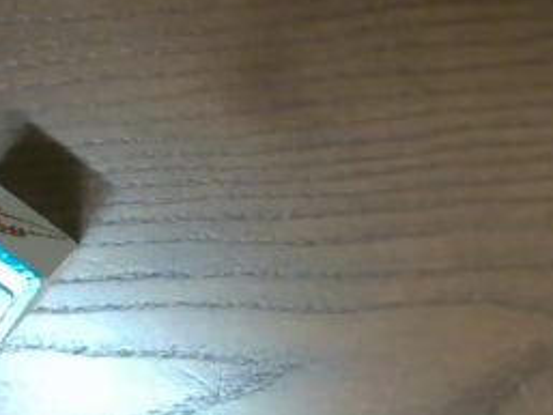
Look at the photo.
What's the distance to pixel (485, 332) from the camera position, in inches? 7.6 in.
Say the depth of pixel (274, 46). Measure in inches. It's about 6.9 in away.
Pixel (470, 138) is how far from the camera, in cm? That's 18.1 cm.
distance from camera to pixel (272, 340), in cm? It's 19.3 cm away.
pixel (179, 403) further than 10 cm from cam yes
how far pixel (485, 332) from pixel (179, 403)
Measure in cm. roughly 8.8 cm
